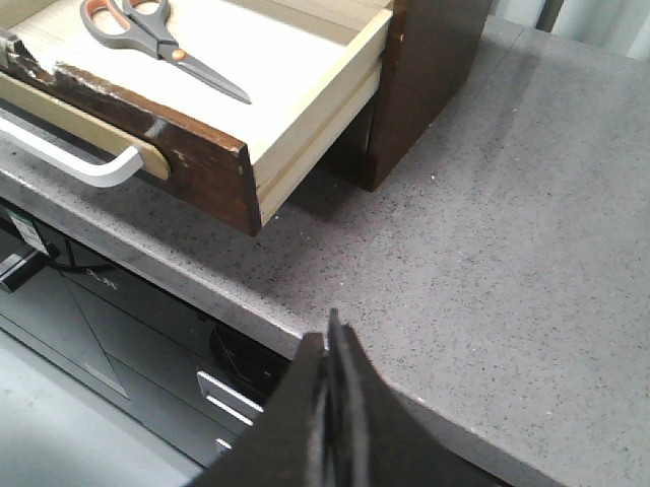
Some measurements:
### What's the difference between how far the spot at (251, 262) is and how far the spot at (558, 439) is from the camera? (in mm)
83

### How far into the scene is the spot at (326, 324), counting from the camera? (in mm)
392

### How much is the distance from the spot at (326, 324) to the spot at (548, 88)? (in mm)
455

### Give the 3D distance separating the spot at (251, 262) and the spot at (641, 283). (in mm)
339

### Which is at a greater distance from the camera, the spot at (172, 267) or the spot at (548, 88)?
spot at (548, 88)

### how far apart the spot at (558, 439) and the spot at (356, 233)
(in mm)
220

